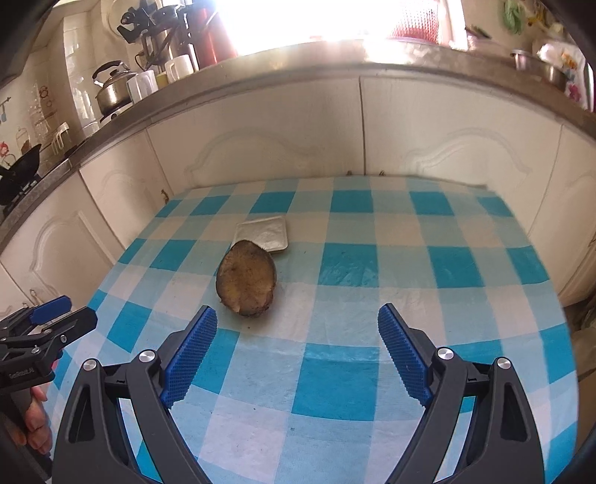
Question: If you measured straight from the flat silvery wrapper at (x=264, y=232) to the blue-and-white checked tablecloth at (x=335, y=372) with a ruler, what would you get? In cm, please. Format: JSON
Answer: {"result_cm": 16.8}

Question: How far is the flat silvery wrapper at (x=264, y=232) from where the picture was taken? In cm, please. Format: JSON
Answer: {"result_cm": 25.8}

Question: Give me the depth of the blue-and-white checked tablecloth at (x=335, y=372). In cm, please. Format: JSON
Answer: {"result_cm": 14.3}

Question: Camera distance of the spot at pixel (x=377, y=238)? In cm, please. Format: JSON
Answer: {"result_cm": 23.6}

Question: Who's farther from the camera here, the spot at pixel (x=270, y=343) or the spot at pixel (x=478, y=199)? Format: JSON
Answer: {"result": "spot at pixel (x=478, y=199)"}

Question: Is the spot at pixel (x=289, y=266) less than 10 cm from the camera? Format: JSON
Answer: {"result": false}

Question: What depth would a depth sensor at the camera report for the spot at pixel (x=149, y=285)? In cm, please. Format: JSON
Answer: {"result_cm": 23.2}

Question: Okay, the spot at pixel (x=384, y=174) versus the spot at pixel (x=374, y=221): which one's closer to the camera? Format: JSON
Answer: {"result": "spot at pixel (x=374, y=221)"}

